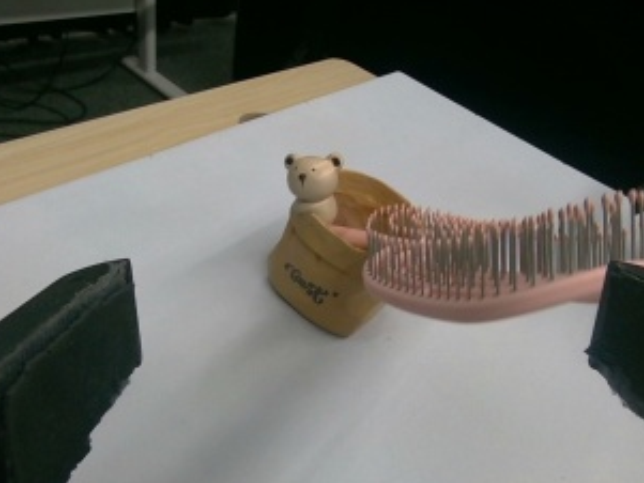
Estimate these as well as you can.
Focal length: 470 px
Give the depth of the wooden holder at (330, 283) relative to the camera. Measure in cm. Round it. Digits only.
27
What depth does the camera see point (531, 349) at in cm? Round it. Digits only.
33
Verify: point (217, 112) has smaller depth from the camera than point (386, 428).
no
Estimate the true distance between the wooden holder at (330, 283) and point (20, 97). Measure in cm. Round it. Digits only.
175
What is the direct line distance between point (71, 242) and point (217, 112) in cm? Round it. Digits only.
25
